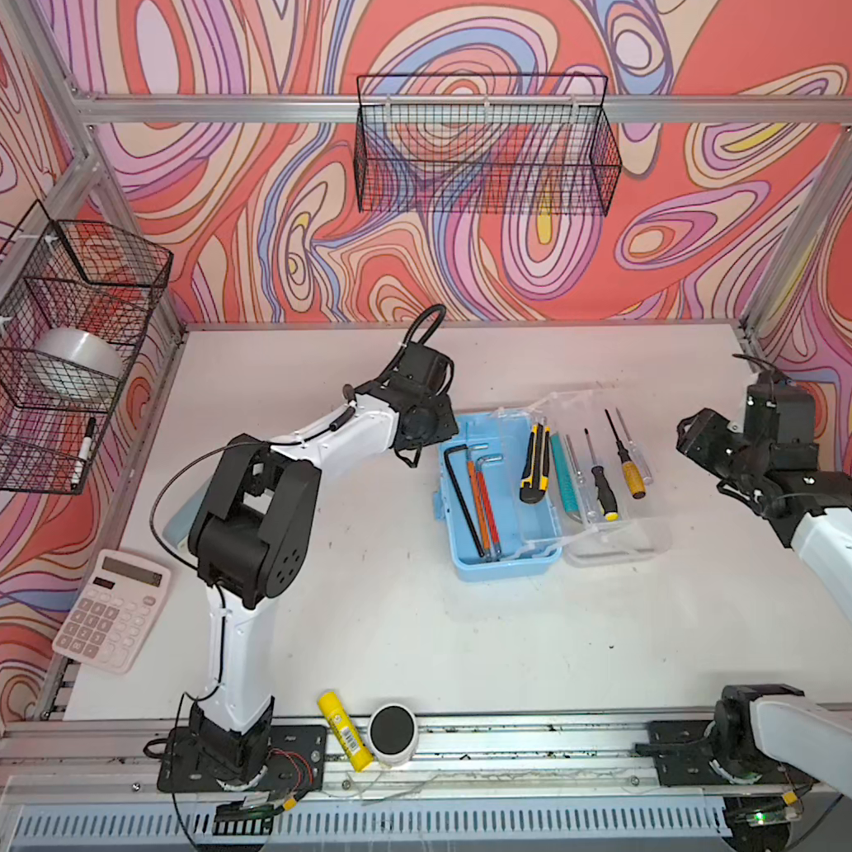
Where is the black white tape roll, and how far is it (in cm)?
(392, 727), 72.4 cm
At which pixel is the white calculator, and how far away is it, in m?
(115, 598), 0.858 m
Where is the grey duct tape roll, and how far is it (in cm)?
(82, 346), 75.5 cm
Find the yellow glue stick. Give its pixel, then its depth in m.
(360, 755), 0.732 m
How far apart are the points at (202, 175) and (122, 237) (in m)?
0.235
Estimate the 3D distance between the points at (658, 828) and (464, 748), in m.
0.239
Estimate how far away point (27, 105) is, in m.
0.841
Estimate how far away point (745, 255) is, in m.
1.162
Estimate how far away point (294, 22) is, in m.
0.860
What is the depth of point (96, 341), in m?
0.758
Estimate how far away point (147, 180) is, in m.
1.017
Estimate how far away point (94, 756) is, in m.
0.760
